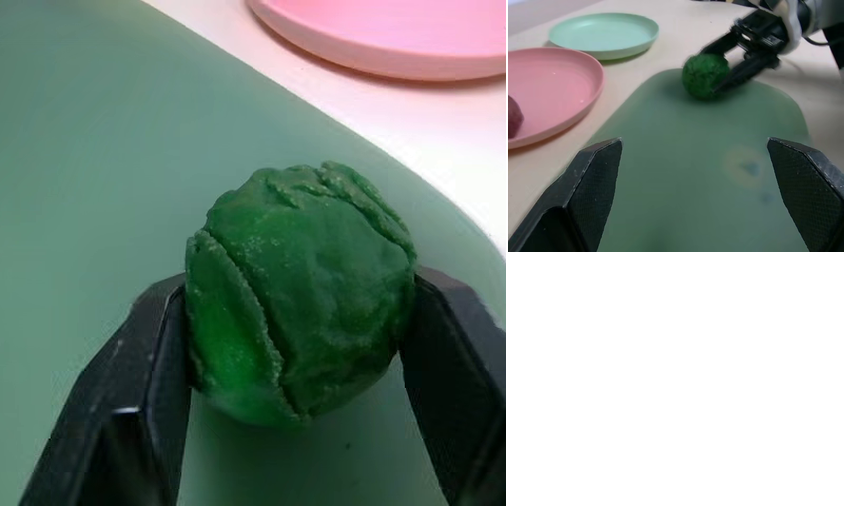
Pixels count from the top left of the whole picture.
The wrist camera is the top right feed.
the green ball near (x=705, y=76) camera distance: 9.1 inches.
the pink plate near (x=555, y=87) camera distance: 10.7 inches.
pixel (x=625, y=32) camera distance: 16.3 inches.
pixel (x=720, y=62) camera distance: 9.4 inches.
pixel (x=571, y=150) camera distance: 8.0 inches.
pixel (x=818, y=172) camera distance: 2.6 inches.
